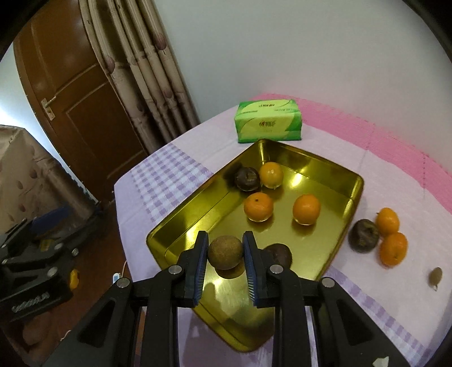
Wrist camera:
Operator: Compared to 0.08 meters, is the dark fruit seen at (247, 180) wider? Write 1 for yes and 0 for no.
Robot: 0
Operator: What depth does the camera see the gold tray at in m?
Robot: 0.259
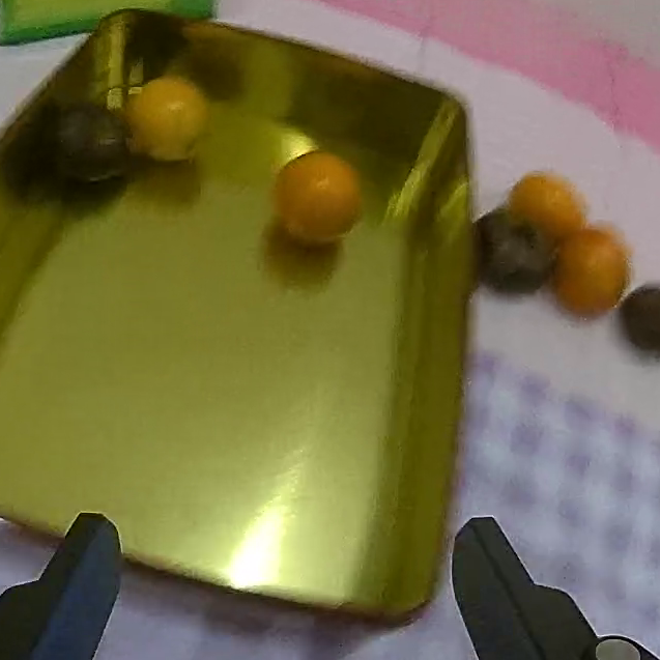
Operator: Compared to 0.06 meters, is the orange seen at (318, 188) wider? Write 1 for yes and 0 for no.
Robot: 0
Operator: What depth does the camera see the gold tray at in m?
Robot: 0.225
